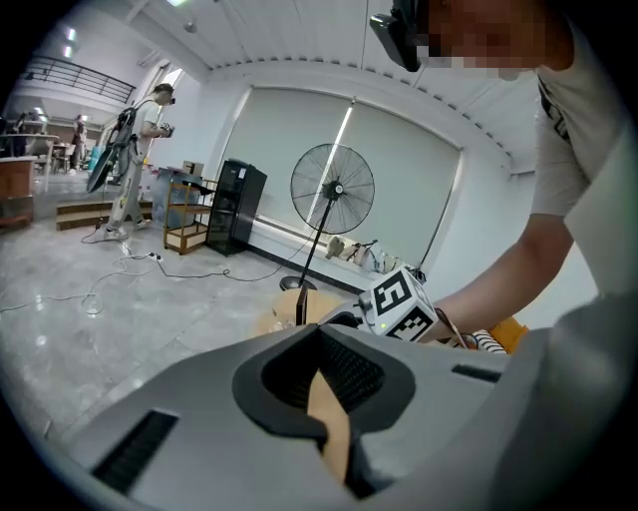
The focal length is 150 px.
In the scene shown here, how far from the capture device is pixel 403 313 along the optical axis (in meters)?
0.147

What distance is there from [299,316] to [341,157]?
137.8cm

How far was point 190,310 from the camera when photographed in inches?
31.48

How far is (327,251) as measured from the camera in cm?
201.9

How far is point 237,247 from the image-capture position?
72.21 inches

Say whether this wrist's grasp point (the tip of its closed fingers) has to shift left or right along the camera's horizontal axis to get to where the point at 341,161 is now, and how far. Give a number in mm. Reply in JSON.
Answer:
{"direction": "right", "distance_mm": 246}

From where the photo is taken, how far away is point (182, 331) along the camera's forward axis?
642mm

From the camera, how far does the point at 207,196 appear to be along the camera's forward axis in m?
2.085

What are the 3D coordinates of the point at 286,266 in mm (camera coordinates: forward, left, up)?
(2055, 373, -219)

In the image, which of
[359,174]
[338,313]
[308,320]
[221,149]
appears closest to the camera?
[338,313]

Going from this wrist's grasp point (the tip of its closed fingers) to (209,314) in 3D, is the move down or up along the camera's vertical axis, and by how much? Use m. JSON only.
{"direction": "down", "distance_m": 0.373}

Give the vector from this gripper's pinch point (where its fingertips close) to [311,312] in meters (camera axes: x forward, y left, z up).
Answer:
(0.450, 0.016, -0.186)

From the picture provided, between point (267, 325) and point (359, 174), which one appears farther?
point (359, 174)

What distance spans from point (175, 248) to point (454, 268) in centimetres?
350.2

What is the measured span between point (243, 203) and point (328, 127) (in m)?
1.586

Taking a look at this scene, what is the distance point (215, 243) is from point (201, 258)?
0.332m

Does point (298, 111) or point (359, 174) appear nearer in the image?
point (359, 174)

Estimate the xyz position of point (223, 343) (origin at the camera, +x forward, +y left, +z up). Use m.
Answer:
(0.713, 0.515, -0.533)

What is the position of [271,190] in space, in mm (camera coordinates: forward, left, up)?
(2113, 623, 907)

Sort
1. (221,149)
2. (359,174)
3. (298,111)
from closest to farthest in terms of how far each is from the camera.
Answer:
(359,174), (298,111), (221,149)

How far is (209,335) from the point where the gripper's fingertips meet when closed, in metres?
0.970

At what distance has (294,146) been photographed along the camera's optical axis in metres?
1.917

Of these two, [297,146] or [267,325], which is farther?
[297,146]

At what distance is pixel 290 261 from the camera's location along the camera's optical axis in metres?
2.036

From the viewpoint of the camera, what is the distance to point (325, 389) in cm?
28.0

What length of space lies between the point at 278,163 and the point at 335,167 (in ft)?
3.771

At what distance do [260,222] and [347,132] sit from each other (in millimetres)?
1828
